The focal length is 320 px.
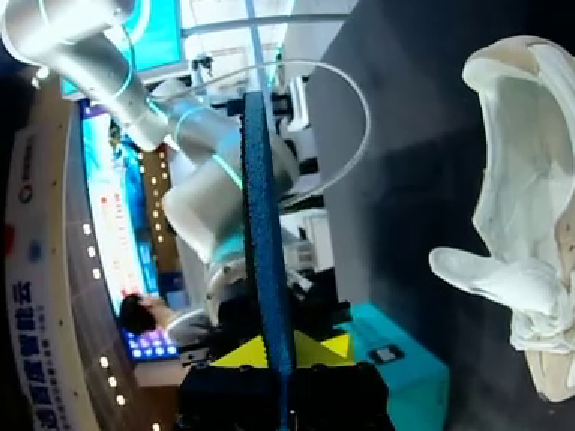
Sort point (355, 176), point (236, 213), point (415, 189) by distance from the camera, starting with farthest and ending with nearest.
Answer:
1. point (355, 176)
2. point (415, 189)
3. point (236, 213)

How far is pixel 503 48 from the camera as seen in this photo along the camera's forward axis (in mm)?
135

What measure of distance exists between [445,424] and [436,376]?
128mm

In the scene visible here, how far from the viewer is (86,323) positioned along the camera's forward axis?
515.0cm

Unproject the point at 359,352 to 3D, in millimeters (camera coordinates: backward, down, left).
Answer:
(-540, 253, -133)

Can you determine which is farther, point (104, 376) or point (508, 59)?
point (104, 376)

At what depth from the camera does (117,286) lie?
623.6 centimetres

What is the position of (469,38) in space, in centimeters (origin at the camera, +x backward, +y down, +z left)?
(-26.8, -19.4, -20.1)

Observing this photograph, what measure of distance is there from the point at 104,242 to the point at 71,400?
3.456m

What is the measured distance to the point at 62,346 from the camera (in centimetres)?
423.0

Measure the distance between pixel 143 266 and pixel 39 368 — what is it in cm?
326.5

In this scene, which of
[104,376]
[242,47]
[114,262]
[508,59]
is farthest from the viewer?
[114,262]

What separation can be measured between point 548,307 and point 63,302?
6017 mm

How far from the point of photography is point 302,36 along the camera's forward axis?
10.705 feet

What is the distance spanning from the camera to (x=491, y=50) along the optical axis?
140mm

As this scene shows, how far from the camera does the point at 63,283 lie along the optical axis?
4408mm

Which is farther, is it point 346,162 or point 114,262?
point 114,262

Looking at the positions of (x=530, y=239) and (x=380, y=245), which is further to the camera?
(x=380, y=245)

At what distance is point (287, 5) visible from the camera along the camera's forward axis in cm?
316.6

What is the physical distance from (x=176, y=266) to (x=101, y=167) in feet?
8.969

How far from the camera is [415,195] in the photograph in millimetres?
475

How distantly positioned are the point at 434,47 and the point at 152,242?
272.30 inches

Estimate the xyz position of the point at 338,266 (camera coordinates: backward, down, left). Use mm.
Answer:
(-1011, 165, -165)
